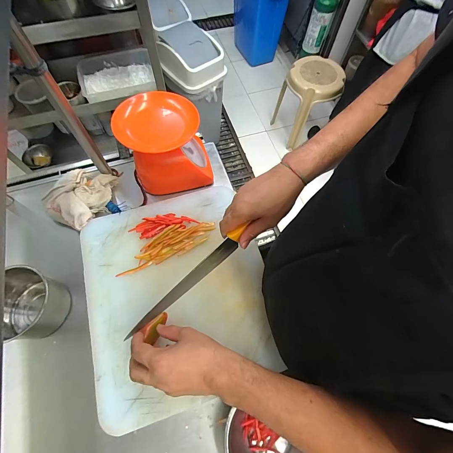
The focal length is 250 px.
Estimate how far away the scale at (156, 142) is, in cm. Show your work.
Opposite edges: (148, 91), (172, 193)
Actual span ≈ 22.9 cm
Apparent span = √((172 − 148)² + (193 − 91)²) = 105 px
Distance = focal length × actual span ÷ apparent span = 250 × 22.9 ÷ 105 = 54.5 cm
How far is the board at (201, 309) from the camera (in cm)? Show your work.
Opposite edges: (145, 205), (200, 405)
Actual span ≈ 40.1 cm
Apparent span = √((200 − 145)² + (405 − 205)²) = 207 px
Distance = focal length × actual span ÷ apparent span = 250 × 40.1 ÷ 207 = 48.4 cm
